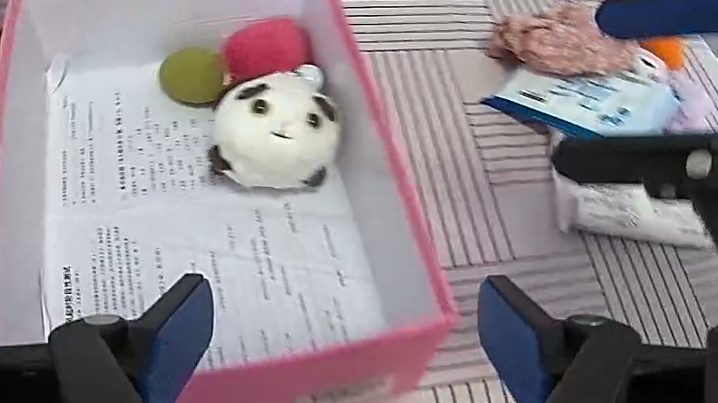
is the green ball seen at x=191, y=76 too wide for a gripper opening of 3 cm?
yep
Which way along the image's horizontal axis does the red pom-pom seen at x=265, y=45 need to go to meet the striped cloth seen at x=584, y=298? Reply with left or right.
right
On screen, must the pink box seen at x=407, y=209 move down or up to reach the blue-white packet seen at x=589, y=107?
up
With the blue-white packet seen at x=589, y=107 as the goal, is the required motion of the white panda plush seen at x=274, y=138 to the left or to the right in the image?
right
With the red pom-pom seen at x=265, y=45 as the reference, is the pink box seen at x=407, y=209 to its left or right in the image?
right
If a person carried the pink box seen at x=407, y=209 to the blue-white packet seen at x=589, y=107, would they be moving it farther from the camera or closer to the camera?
farther
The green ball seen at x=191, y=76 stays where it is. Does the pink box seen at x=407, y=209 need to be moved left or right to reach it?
left
